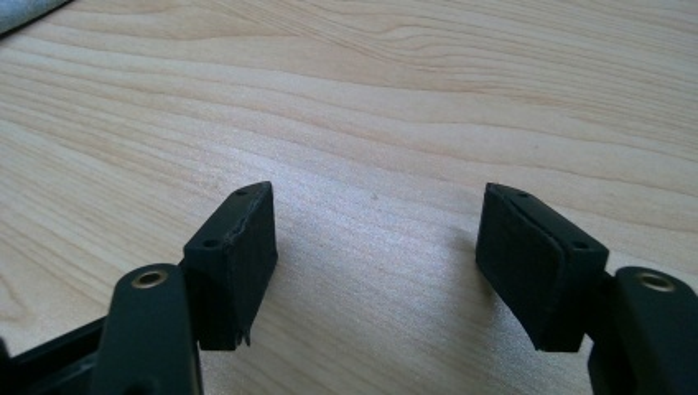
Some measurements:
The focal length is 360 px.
From the lens, the surface at (228, 298) is about 6.2 cm away.
The distance from the camera to the surface at (351, 269) is 10.4 cm.
Measured in 3D, the distance from the surface at (228, 298) to the surface at (351, 269) is 4.7 cm.
The surface at (430, 35) sits 15.4 cm from the camera.
The surface at (260, 155) appears at a camera distance of 12.3 cm.
